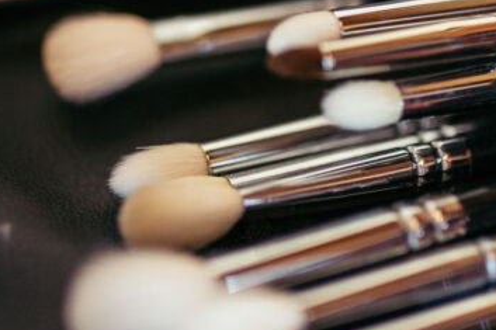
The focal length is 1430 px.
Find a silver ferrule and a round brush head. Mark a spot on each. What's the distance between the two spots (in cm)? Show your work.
Silver ferrule: pixel (343, 243), depth ≈ 20.4 cm
Round brush head: pixel (180, 212), depth ≈ 20.4 cm
Difference in the image plane ≈ 2.4 cm
Depth difference = 20.4 - 20.4 = 0.0 cm
Straight-line distance = √(difference in the image plane² + depth difference²) = √(2.4² + 0.0²) = 2.4 cm
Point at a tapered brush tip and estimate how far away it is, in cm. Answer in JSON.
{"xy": [131, 304], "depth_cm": 19.0}
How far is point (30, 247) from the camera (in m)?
0.209
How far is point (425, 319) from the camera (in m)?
0.198
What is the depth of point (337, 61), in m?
0.218
